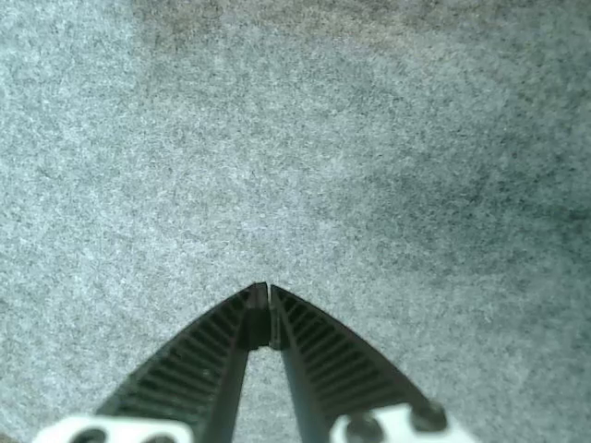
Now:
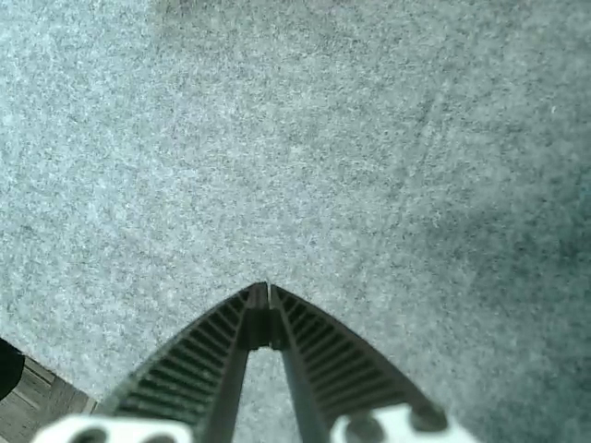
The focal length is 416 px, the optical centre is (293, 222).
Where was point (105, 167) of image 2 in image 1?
[91, 234]
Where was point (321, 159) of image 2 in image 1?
[356, 238]
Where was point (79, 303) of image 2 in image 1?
[74, 387]
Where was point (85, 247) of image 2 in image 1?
[74, 326]
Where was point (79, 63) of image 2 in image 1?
[45, 102]
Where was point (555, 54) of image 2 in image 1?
out of view
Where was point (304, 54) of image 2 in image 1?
[333, 112]
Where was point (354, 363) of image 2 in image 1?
on the gripper
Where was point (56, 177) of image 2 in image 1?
[30, 243]
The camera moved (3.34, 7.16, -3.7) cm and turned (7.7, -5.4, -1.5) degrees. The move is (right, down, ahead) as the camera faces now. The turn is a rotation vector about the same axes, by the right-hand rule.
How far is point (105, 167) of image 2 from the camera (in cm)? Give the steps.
Same point in image 1: (91, 234)
Lens distortion: small
Without the rotation = (91, 234) rotated by (-7.7, 5.4, 1.5) degrees = (134, 284)
Shift in y = 284 - 167 = 117 px
Pixels from centre = 284 - 222 = 62 px
Depth = (focal length * move down - pixels from centre * move ahead) / shift = (416 * 7.16 - 62 * (-3.7)) / 117 = (2978.56 - (-229.4)) / 117 = 3207.96 / 117 = 27.4 cm
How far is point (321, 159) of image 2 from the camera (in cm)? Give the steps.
Same point in image 1: (356, 238)
Lens distortion: small
Without the rotation = (356, 238) rotated by (-7.7, 5.4, 1.5) degrees = (397, 298)
Shift in y = 298 - 159 = 139 px
Pixels from centre = 298 - 222 = 76 px
Depth = (focal length * move down - pixels from centre * move ahead) / shift = (416 * 7.16 - 76 * (-3.7)) / 139 = (2978.56 - (-281.2)) / 139 = 3259.76 / 139 = 23.5 cm
